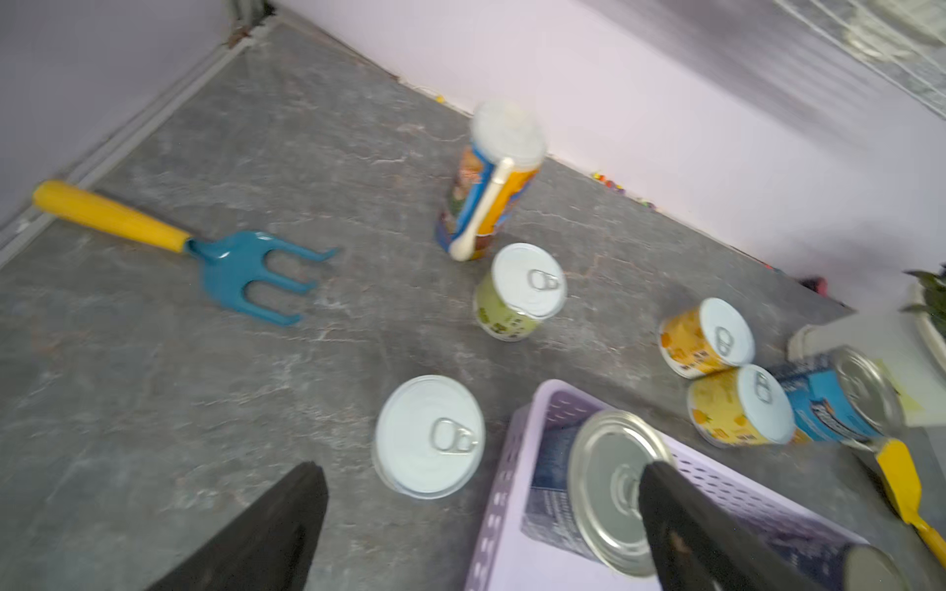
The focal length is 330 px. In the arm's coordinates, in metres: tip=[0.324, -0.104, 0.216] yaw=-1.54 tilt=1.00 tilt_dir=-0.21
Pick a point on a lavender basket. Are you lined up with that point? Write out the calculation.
Lavender basket: at (500, 555)
Where the gripper would land if lowered vertically: (401, 481)
Gap right in the picture: about 0.059 m
Gap up in the picture: about -0.037 m
Picture right, in the arm's axes = (cos(yaw), sin(yaw)) = (cos(-1.54), sin(-1.54)) = (0.031, -1.000)
Picture up, in the arm's axes = (-sin(yaw), cos(yaw)) = (1.000, 0.031)
Move = gap right * picture right + gap up * picture up = 0.059 * (0.031, -1.000) + (-0.037) * (1.000, 0.031) = (-0.035, -0.060) m
Target = tip + move = (0.324, -0.104) + (-0.035, -0.060) = (0.289, -0.164) m
Length of the move = sqrt((-0.035)^2 + (-0.060)^2) = 0.069 m
Lined up (within 0.02 m)? 0.069 >= 0.02, so no
